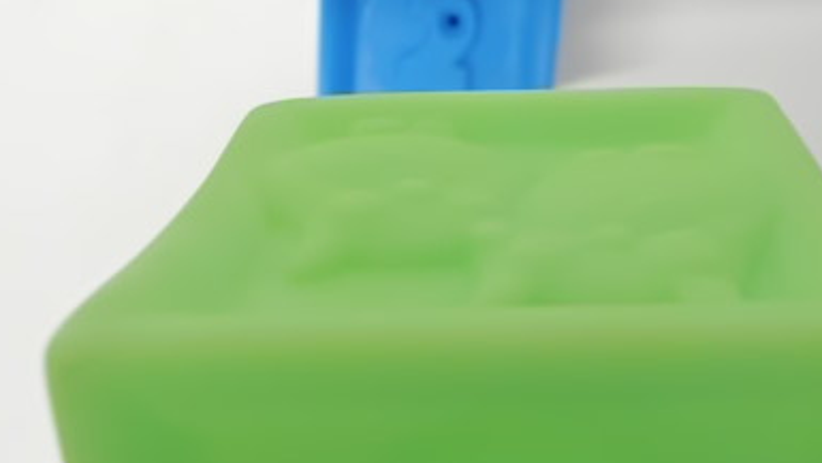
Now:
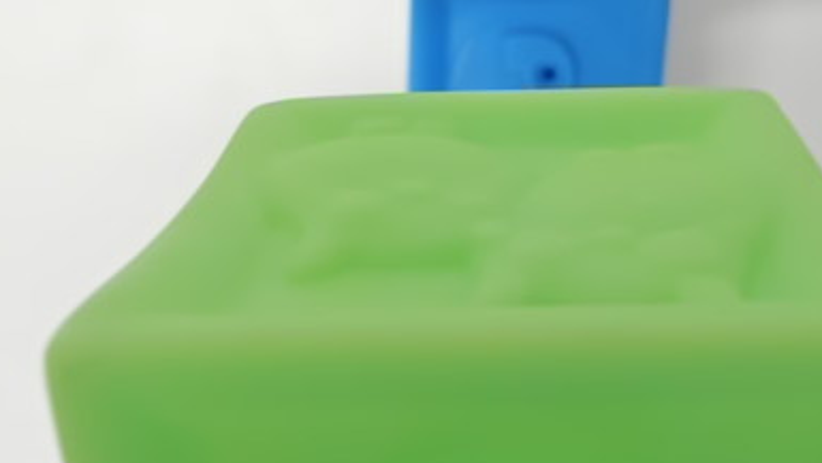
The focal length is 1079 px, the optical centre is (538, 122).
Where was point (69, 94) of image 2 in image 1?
[6, 39]
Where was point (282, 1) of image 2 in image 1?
out of view
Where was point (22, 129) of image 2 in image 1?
out of view
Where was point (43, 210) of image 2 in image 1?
out of view
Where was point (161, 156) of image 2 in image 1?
[94, 102]
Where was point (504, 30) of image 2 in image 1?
out of view
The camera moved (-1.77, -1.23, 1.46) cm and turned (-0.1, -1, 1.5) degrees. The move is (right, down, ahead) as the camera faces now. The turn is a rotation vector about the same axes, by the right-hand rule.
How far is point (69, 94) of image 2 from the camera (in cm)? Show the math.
In image 1: (6, 39)
Lens distortion: small
With the camera's turn undone = (6, 39) rotated by (0.1, 1, -1.5) degrees = (27, 51)
Disparity in y = 51 − 94 = -43 px
Pixels from centre = 51 − 122 = -71 px
Depth = (focal length × move down − pixels from centre × move ahead) / disparity = (1079 × (-1.23) − (-71) × 1.46) / (-43) = (-1327.17 − (-103.66)) / (-43) = -1223.51 / (-43) = 28.5 cm
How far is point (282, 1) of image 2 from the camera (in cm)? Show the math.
In image 1: out of view, so can't triangulate
Depth by eye ≈ 27.5 cm
